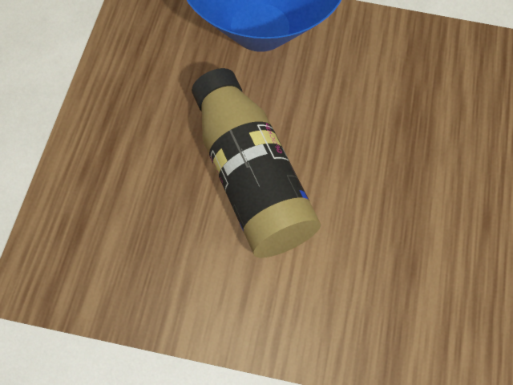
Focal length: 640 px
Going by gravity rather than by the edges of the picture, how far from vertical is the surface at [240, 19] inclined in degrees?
90
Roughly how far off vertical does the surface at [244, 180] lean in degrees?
56
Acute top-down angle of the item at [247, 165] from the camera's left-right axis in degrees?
67
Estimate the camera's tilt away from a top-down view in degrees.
25
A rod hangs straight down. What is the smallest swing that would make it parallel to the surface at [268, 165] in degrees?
80
